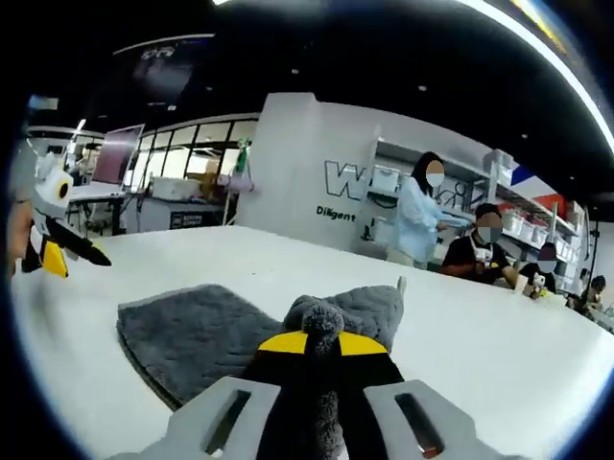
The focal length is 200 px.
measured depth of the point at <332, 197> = 2.66m
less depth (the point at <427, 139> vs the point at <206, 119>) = The point at <427, 139>
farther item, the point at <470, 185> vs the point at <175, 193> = The point at <470, 185>
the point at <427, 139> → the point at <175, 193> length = 3.32m
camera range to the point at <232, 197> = 2.48m
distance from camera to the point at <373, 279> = 0.62m
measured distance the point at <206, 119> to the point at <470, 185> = 5.16m
